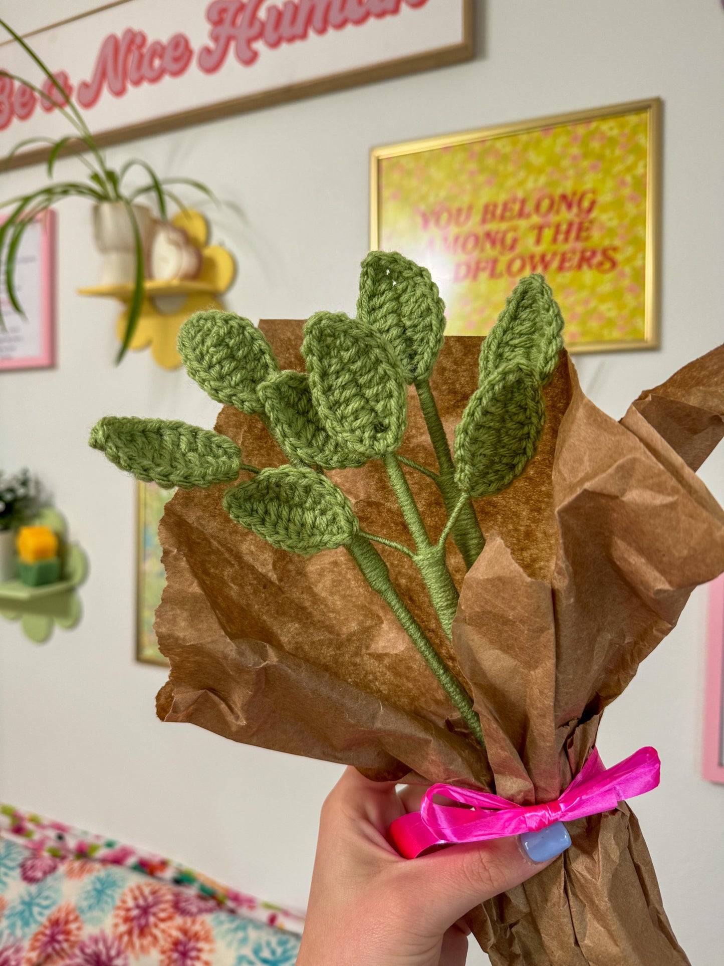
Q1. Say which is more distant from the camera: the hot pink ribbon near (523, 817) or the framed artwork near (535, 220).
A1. Probably the framed artwork.

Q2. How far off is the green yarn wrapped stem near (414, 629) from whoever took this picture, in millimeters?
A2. I'd say 430 mm.

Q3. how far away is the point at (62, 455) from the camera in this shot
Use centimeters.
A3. The point at (62, 455) sits about 134.7 cm away.

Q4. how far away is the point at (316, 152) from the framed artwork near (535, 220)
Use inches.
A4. Estimated: 12.0 in.

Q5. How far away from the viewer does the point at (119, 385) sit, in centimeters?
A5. Close to 126.8 cm.

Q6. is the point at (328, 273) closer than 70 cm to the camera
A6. nope

